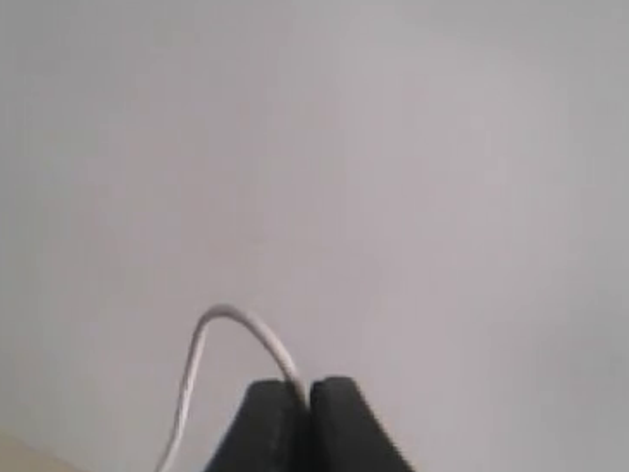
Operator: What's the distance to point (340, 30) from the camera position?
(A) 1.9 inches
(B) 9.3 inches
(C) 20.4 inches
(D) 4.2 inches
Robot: (C)
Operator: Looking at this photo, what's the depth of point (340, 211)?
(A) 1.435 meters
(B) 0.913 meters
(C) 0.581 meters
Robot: (C)
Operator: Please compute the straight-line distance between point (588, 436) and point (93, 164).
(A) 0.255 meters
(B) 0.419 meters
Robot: (B)
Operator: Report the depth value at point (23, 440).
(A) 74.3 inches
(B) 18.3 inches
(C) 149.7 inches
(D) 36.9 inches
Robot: (D)
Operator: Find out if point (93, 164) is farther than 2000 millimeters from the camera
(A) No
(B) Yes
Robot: (A)
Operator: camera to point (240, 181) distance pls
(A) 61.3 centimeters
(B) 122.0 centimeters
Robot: (A)
